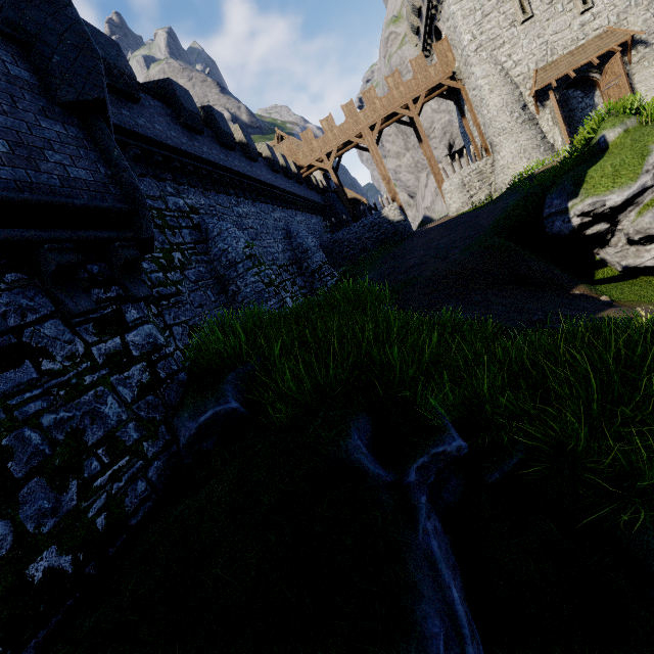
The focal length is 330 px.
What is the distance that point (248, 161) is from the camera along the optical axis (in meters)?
19.5

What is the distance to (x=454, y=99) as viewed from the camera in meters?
27.9

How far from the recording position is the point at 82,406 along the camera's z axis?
377 centimetres

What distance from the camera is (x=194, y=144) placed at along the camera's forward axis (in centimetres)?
1409

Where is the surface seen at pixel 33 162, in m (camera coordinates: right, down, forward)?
(-3.49, -1.95, 3.88)

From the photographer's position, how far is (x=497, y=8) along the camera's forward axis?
70.0 feet

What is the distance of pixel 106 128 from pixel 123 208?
1368mm

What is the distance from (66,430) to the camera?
3533 mm

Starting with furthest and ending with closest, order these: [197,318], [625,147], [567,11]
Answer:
[567,11] > [625,147] > [197,318]

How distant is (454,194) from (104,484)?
29.4 meters

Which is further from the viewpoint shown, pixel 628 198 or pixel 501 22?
pixel 501 22

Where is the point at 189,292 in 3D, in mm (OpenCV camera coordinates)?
(-4492, -1119, 10688)

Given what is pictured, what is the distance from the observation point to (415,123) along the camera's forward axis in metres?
29.0

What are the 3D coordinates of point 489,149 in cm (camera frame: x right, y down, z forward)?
(1296, -1410, 2600)

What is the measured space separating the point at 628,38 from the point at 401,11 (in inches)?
1883

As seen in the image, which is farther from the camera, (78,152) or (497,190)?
(497,190)

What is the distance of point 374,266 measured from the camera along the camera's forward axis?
2180 cm

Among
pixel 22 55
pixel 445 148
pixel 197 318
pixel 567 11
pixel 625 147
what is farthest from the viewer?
pixel 445 148

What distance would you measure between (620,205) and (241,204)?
15972mm

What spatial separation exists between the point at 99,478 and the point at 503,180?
1122 inches

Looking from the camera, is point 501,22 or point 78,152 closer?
point 78,152

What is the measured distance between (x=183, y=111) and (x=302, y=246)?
10.4m

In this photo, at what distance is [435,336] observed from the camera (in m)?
5.00
